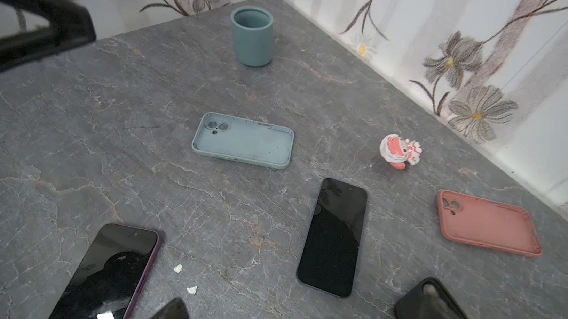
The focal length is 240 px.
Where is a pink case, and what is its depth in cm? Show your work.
Pixel: (482, 222)
Endpoints: (438, 213), (536, 234)
Span in pixels = √((536 - 438)² + (234 - 213)²) = 100 px
Physical span ≈ 16.0 cm
Distance from the camera = focal length · physical span / span in pixels = 240 · 16.0 / 100 = 38.4 cm
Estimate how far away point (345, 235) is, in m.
0.323
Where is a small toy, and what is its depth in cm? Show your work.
Pixel: (399, 150)
Endpoints: (380, 146), (419, 159)
Span in pixels = √((419 - 380)² + (159 - 146)²) = 41 px
Physical span ≈ 6.6 cm
Distance from the camera = focal length · physical span / span in pixels = 240 · 6.6 / 41 = 38.6 cm
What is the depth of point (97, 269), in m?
0.261
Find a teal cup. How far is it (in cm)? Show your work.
Pixel: (250, 18)
Endpoints: (232, 37), (273, 35)
Span in pixels = √((273 - 232)² + (37 - 35)²) = 41 px
Physical span ≈ 7.4 cm
Distance from the camera = focal length · physical span / span in pixels = 240 · 7.4 / 41 = 43.3 cm
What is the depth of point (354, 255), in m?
0.311
